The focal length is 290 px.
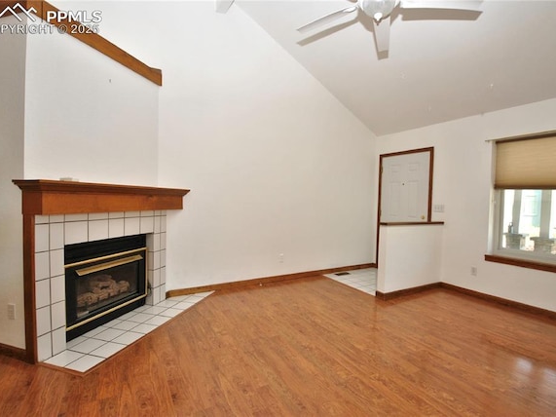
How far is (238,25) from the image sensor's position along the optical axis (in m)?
3.75

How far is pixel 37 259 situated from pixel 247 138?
2.56 meters

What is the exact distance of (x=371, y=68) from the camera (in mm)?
3651

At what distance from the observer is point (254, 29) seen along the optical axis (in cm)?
388

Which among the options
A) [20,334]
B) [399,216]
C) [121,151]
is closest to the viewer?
[20,334]

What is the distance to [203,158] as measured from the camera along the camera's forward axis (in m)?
3.59

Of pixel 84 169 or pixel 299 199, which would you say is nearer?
pixel 84 169

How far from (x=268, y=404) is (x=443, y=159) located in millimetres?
3883

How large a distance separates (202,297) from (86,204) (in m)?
1.72

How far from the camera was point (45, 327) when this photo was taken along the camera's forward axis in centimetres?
218

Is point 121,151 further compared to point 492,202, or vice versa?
point 492,202

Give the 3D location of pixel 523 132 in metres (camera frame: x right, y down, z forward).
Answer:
(2.85, -0.87, 3.19)

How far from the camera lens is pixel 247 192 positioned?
3.93m

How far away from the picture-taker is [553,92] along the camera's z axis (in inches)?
113

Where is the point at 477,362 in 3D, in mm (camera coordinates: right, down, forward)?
(1543, 1190, 2139)

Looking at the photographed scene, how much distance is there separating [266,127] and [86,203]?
2.45 metres

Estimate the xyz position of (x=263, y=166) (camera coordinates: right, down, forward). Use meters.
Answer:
(-0.19, -0.60, 4.04)

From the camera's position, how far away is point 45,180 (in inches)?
77.3

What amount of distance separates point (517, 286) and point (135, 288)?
171 inches

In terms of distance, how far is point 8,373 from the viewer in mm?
2019

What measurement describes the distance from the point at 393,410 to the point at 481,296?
8.88 feet

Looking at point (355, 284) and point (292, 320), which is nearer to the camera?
point (292, 320)

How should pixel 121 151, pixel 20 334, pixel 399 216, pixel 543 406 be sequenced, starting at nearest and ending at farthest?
pixel 543 406
pixel 20 334
pixel 121 151
pixel 399 216
